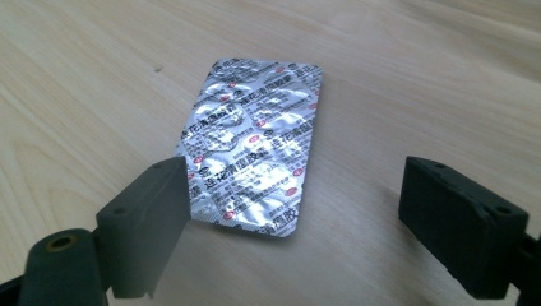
The physical width of the silver blister pack comes out to 6 cm.
Along the camera's viewing axis, the silver blister pack is 12 cm out.
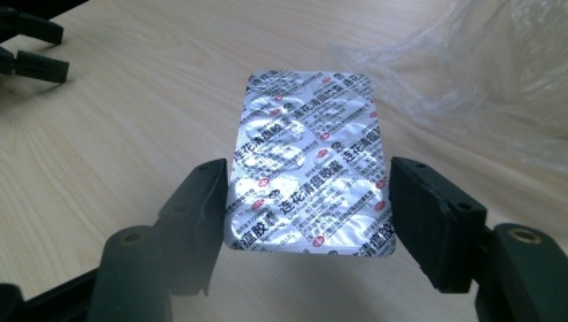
Along the camera's viewing axis, the silver blister pack is 9 cm out.
